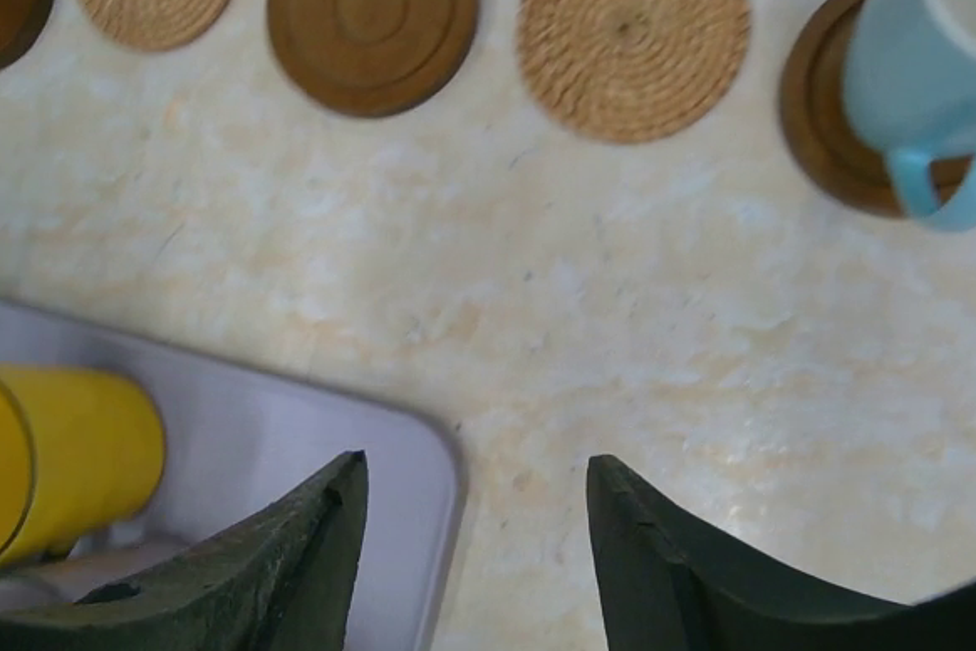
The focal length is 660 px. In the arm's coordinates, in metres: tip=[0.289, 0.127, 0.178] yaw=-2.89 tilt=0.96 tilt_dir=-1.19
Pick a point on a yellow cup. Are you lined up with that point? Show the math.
Yellow cup: at (61, 445)
Where the gripper would land if it went straight down: (544, 434)
Gap right in the picture ≈ -0.195 m
Gap up in the picture ≈ -0.005 m
Picture right, in the arm's axes = (cos(yaw), sin(yaw)) = (cos(-2.89), sin(-2.89)) = (-0.969, -0.249)
Picture up, in the arm's axes = (-sin(yaw), cos(yaw)) = (0.249, -0.969)
Move = gap right · picture right + gap up · picture up = -0.195 · (-0.969, -0.249) + (-0.005) · (0.249, -0.969) = (0.188, 0.053) m
New position = tip + move = (0.289, 0.127) + (0.188, 0.053) = (0.477, 0.180) m
Distance to move = √(0.188² + 0.053²) = 0.195 m
Lined up (within 0.02 m)? 0.195 ≥ 0.02, so no
